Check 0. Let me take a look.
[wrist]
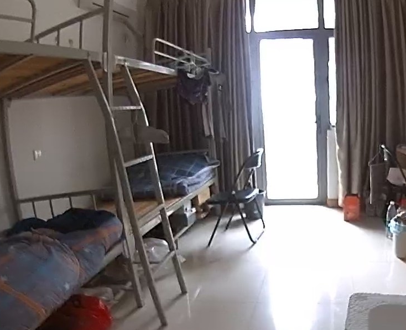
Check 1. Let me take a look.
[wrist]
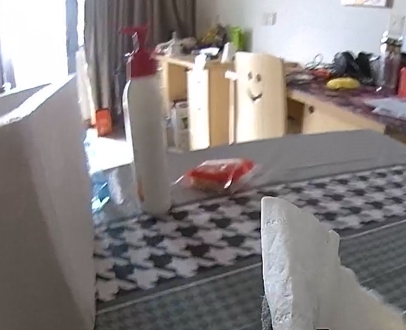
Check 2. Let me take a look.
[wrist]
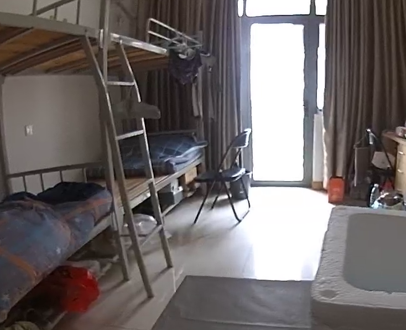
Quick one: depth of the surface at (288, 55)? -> approximately 3.69 meters
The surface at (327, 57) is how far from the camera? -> approximately 3.41 meters
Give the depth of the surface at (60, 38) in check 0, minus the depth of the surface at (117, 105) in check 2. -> 0.66 meters
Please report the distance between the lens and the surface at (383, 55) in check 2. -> approximately 3.23 meters
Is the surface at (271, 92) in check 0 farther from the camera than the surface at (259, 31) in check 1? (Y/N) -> Y
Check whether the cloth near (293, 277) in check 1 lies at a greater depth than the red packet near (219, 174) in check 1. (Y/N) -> N
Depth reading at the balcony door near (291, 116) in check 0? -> approximately 3.73 meters
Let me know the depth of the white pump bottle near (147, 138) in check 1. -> approximately 0.34 meters
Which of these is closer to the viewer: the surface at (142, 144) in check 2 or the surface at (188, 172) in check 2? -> the surface at (142, 144) in check 2
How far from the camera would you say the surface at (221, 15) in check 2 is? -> approximately 3.63 meters
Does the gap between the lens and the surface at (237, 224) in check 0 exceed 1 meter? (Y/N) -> Y
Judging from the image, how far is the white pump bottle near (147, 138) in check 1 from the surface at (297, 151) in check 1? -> approximately 0.27 meters
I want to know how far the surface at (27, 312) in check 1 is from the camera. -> approximately 0.19 meters
